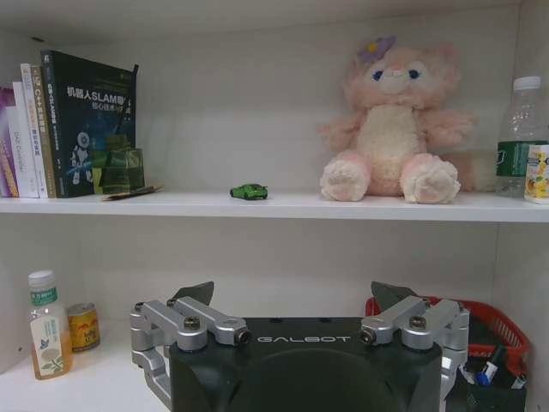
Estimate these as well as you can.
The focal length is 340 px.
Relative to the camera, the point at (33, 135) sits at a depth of 611 mm.
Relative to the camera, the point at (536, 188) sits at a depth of 456 mm.
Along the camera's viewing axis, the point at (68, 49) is 764 mm out.
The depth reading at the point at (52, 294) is 646 mm.
